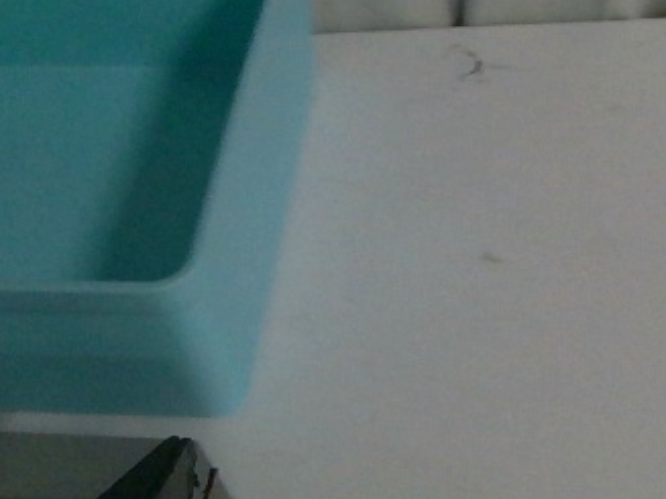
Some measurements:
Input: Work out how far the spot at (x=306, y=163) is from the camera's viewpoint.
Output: Approximately 0.424 m
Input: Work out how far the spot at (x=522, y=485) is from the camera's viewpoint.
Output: Approximately 0.303 m
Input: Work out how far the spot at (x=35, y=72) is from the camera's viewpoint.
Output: Approximately 0.495 m
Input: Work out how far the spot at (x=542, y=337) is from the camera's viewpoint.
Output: Approximately 0.343 m
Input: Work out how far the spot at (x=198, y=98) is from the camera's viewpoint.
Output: Approximately 0.464 m
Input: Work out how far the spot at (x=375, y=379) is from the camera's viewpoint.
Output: Approximately 0.341 m
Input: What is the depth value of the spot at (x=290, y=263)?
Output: Approximately 0.385 m
